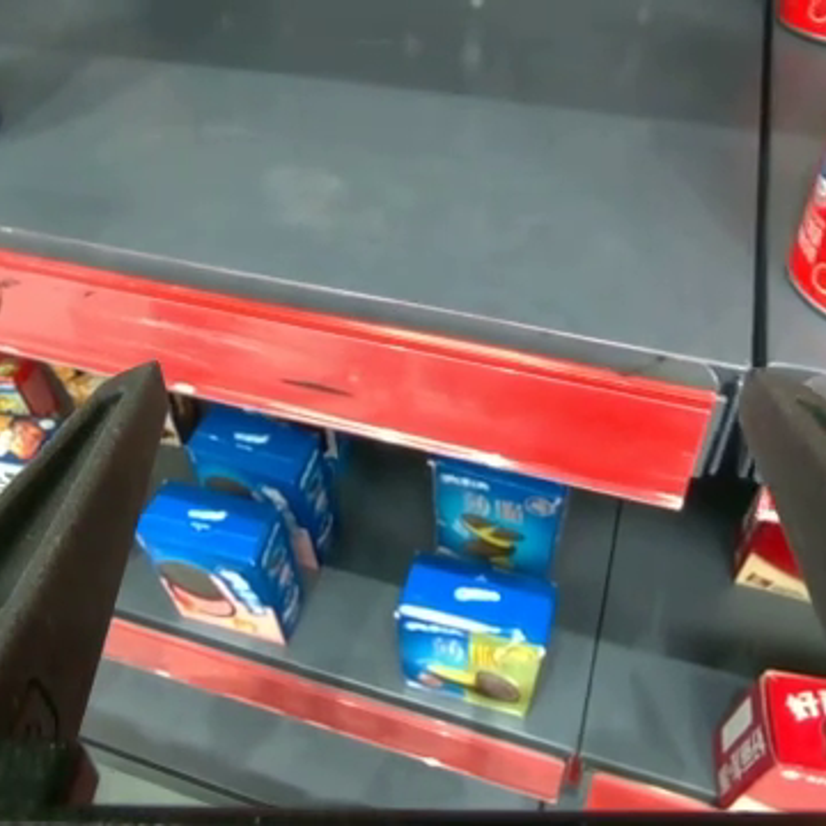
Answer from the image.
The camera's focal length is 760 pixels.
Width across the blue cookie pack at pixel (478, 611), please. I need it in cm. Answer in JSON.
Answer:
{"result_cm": 9.9}
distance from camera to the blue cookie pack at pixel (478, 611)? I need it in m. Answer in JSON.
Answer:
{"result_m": 0.499}
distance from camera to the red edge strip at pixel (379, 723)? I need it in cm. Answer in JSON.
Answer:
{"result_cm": 60.8}
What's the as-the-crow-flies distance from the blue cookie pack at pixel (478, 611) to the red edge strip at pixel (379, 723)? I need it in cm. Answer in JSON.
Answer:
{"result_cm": 17.7}
